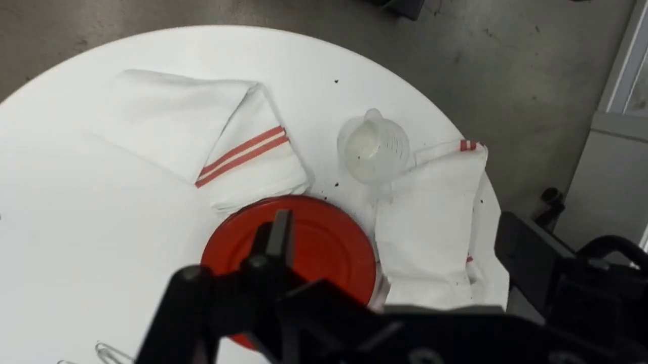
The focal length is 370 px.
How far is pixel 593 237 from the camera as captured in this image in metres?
1.371

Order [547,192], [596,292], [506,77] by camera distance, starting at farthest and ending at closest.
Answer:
[547,192] > [506,77] > [596,292]

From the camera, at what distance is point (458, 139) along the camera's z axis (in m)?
0.549

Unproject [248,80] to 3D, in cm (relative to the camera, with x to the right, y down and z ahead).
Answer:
(-9.9, -13.4, 49.0)

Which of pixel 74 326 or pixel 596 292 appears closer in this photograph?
pixel 596 292

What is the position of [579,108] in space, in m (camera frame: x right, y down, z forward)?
(0.947, -0.273, 1.380)

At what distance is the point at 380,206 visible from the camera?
55.3 centimetres

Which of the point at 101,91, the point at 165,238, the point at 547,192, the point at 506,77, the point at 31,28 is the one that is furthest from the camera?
the point at 547,192

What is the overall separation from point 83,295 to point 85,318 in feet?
0.130

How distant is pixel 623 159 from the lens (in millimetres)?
1268

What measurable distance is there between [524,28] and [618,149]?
534 mm

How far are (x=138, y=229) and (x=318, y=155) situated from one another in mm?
274

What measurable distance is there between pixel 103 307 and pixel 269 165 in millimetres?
328

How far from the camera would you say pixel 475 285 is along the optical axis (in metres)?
0.609

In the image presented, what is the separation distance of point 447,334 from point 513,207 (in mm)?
1573

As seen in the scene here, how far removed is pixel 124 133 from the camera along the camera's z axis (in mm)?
483

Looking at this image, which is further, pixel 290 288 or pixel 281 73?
pixel 281 73

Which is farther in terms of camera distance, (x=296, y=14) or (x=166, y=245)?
(x=296, y=14)

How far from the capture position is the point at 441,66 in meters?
1.259

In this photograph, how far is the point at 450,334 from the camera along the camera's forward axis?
9.0 cm

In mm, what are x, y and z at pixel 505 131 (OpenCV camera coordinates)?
(665, -186, 1364)

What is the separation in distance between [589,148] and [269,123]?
1405 millimetres

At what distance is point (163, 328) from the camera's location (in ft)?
0.288
